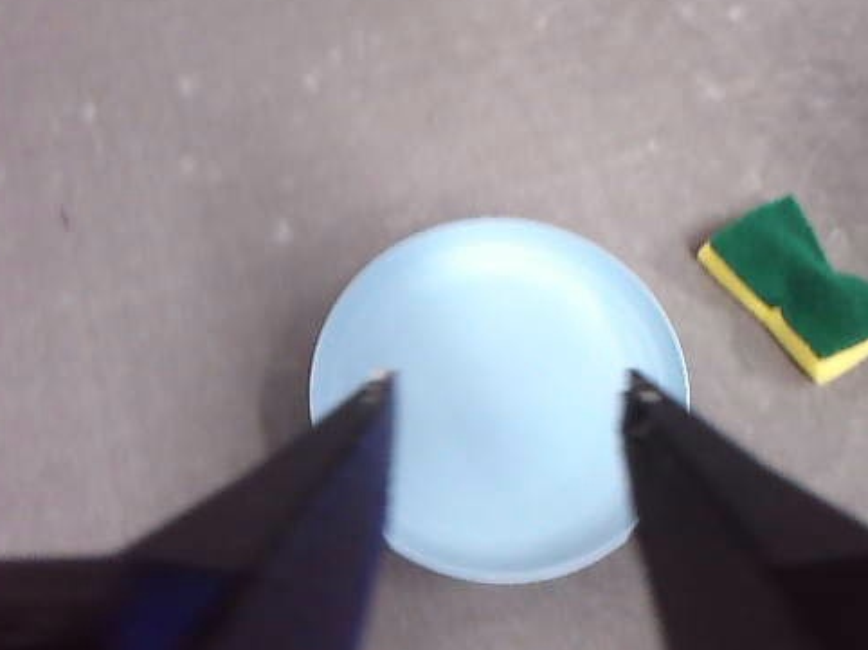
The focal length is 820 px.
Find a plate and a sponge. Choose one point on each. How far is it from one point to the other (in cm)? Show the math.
Plate: at (499, 323), depth: about 47.7 cm
Sponge: at (802, 288), depth: about 47.3 cm
Difference across the image: about 17.6 cm
Depth difference = 47.7 - 47.3 = 0.4 cm
Distance = sqrt(difference across the image^2 + depth difference^2) = sqrt(17.6^2 + 0.4^2) = 17.6 cm
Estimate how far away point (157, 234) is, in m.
0.502
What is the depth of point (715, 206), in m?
0.543
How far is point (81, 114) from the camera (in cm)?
55.3
